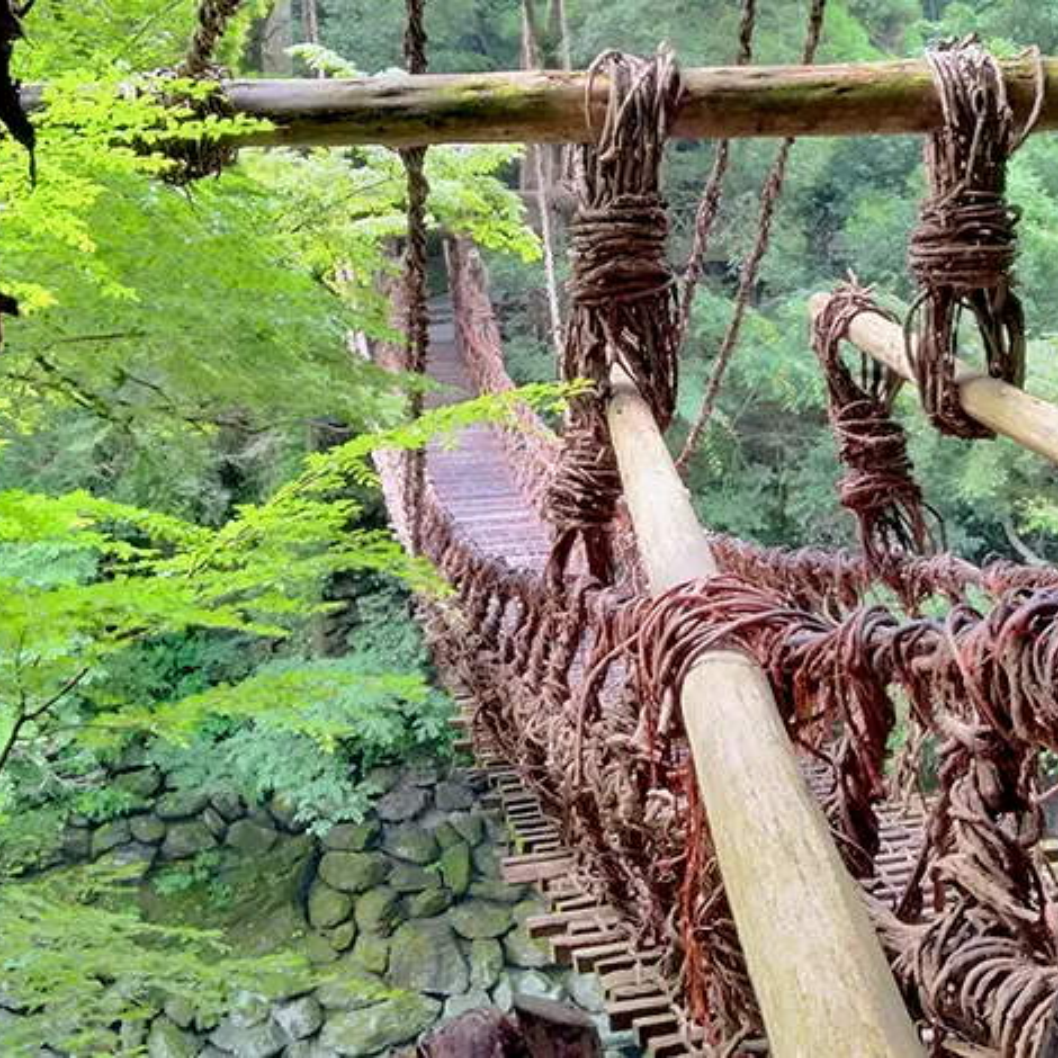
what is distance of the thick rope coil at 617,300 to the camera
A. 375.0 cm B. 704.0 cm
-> A.
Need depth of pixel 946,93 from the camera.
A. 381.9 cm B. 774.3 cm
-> A.
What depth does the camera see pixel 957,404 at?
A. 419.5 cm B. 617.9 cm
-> A.
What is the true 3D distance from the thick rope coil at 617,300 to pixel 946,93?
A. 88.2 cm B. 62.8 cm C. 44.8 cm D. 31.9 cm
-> A.
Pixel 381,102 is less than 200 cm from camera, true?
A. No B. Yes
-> A.
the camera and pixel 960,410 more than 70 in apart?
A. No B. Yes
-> B.
